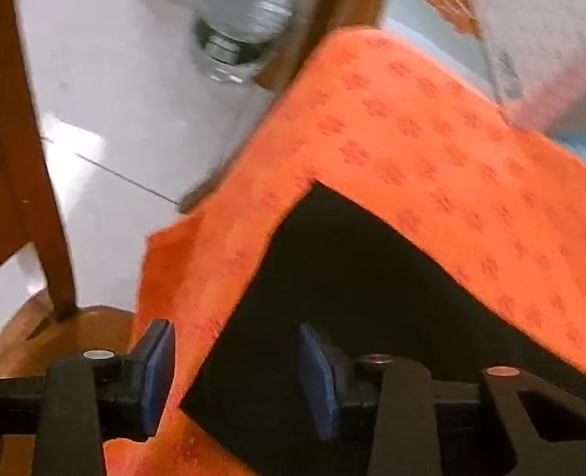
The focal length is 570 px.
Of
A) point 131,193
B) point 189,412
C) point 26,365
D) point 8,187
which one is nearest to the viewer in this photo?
point 189,412

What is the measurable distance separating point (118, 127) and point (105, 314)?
628mm

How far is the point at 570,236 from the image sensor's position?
271mm

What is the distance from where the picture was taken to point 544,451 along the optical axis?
6.9cm

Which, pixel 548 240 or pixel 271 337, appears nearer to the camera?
pixel 271 337

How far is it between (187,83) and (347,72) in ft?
3.088

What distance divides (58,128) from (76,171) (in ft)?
0.324

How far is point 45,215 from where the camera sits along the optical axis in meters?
0.350

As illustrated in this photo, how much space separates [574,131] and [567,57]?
0.061 meters

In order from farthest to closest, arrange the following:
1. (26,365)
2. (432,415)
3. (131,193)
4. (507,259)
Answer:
(131,193) → (26,365) → (507,259) → (432,415)

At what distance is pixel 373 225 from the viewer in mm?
203

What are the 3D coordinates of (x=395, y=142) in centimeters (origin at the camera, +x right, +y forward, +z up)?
(4.5, 24.5, 4.1)

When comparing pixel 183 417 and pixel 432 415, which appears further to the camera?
pixel 183 417

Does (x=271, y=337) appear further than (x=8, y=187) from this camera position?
No

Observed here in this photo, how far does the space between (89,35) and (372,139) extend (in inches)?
41.61

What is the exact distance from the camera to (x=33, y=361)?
477 mm

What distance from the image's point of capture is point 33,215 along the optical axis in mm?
339

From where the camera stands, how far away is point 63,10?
1.119 meters

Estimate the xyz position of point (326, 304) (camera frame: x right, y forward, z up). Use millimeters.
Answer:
(11, 193, -22)

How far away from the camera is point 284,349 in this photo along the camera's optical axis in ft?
0.608

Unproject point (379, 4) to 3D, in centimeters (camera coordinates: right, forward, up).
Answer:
(4.8, 29.3, 12.5)

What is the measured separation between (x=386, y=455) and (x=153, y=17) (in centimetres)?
126.0

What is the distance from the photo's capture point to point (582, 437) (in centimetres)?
7.6
